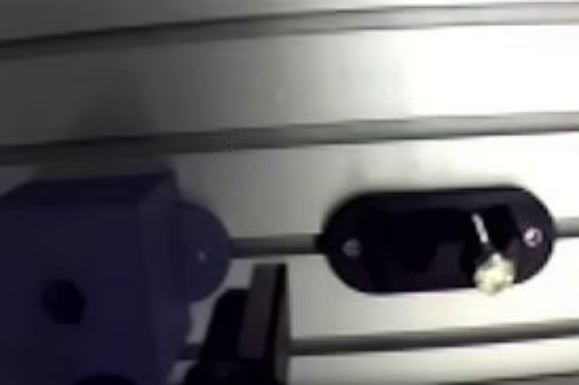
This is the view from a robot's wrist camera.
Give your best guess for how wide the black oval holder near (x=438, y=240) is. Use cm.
Somewhere near 4.5 cm.
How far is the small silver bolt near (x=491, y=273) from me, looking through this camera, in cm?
Approximately 32.1 cm.
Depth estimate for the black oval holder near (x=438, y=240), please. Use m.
That's 0.350 m.
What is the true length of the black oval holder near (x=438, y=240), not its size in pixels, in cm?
10.9 cm or so.
